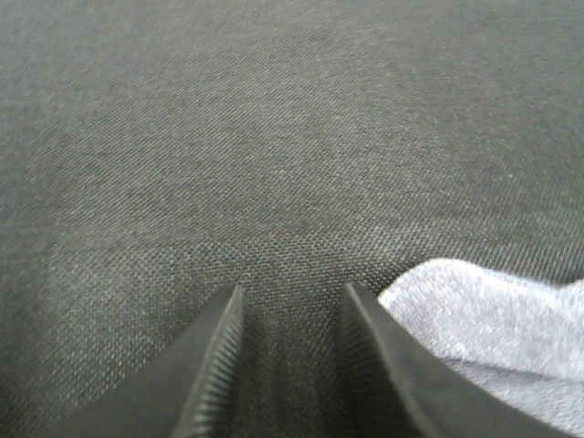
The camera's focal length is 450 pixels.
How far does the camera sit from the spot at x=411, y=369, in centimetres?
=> 7.9 centimetres
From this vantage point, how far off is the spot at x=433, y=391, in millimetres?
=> 72 millimetres
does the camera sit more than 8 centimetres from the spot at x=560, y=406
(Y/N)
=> Y
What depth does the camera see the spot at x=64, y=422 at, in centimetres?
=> 6.2 centimetres
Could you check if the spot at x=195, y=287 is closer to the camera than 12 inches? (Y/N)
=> Y
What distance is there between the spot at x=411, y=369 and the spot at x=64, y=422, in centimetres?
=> 5.5 centimetres
